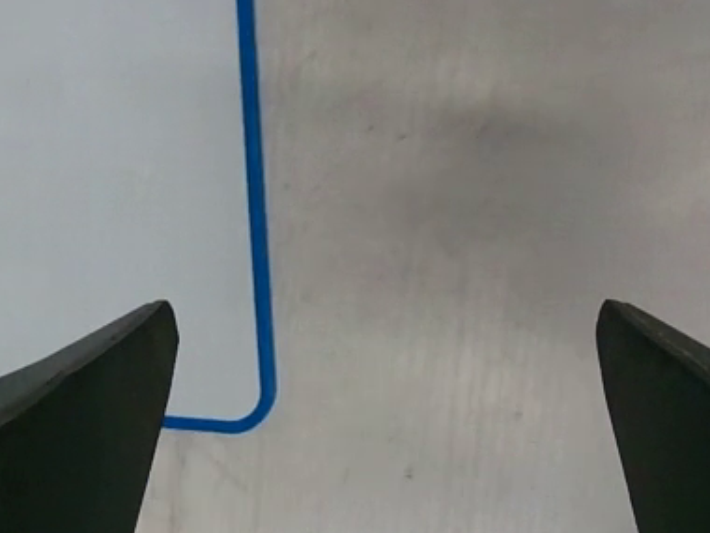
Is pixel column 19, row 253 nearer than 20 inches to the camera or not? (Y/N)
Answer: Y
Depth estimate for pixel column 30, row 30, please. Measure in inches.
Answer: about 11.9 inches
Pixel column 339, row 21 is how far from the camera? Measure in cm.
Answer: about 26.6 centimeters
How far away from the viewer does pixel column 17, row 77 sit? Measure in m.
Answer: about 0.309 meters
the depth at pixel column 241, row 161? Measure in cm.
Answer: about 28.9 centimeters
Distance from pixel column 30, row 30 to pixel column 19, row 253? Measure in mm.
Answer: about 96 millimeters
